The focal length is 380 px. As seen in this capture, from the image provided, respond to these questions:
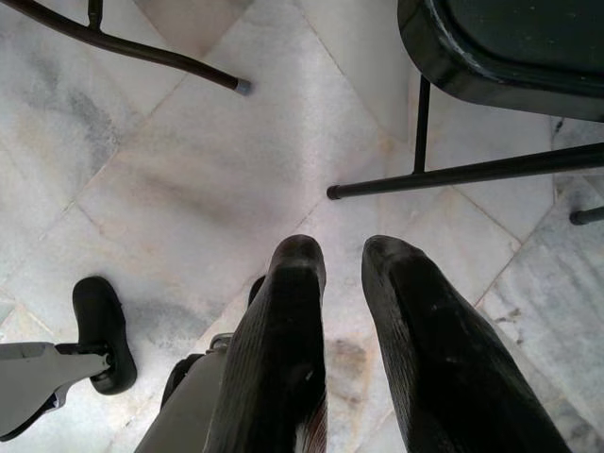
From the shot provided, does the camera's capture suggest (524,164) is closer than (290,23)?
Yes

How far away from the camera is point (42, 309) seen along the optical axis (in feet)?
2.082

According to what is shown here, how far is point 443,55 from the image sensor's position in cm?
23.0

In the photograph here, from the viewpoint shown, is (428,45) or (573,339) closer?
(428,45)

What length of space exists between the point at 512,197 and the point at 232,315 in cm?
52.4

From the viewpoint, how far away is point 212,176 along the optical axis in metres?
0.649

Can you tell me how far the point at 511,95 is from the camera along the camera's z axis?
9.28 inches

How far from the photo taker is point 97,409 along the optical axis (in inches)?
24.86

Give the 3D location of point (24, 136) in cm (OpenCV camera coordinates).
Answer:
(-47.7, -15.4, 64.9)

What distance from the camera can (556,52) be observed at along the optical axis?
220 mm

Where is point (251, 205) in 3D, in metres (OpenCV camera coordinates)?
(-0.086, -0.035, 0.648)

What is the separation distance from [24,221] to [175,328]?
0.315 meters

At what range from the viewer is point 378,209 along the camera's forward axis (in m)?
0.652

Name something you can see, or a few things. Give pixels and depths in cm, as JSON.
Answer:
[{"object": "floor", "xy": [190, 160], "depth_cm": 64.9}]

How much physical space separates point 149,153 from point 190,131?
0.257ft

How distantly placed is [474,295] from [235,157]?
1.553ft

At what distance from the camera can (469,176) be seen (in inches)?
16.43

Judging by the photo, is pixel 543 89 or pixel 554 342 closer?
pixel 543 89
